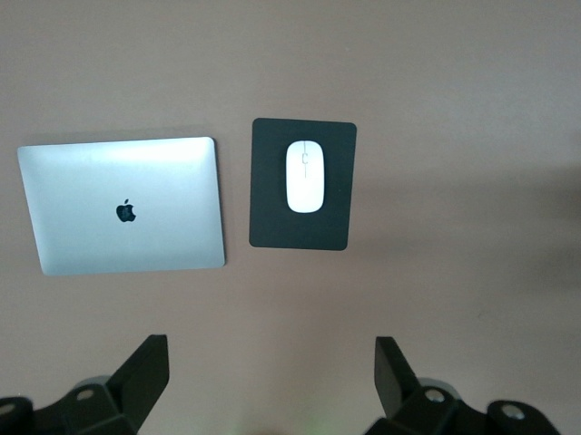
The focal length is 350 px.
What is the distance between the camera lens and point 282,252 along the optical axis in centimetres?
59.3

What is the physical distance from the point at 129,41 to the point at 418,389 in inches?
23.28

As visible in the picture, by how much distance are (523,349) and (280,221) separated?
0.512 metres

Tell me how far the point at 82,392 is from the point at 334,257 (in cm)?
50.7

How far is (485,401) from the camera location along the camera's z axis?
26.22 inches

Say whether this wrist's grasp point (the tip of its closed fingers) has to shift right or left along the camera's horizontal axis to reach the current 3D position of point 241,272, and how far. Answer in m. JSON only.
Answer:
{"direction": "left", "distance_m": 0.078}

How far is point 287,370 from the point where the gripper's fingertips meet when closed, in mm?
517

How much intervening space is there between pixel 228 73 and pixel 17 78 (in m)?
0.315

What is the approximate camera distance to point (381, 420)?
9.3 centimetres

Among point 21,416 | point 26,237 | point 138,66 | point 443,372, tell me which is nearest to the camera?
point 21,416

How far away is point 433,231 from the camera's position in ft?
1.950

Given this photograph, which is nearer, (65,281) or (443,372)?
(65,281)

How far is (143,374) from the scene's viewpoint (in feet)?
0.425

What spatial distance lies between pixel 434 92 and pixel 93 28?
1.720 ft

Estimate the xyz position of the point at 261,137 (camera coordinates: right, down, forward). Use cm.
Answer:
(-4.9, -13.2, 55.3)

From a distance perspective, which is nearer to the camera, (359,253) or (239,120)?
(239,120)

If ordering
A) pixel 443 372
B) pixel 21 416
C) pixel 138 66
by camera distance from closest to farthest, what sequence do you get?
pixel 21 416 → pixel 138 66 → pixel 443 372

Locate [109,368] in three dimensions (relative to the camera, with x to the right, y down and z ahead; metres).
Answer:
(-0.330, 0.264, 0.625)

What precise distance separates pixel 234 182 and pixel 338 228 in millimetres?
186

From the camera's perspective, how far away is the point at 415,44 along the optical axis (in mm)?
533

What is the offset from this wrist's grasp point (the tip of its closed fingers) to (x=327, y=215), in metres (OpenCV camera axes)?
(0.066, -0.072, 0.417)

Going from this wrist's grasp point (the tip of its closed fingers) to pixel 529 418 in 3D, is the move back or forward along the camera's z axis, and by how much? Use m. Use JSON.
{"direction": "back", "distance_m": 0.070}

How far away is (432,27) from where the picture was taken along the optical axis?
529 millimetres

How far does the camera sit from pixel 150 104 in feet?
1.765

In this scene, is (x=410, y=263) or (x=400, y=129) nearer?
(x=400, y=129)

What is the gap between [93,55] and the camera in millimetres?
521

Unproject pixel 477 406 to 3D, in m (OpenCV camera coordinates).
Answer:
(0.354, 0.355, 0.668)
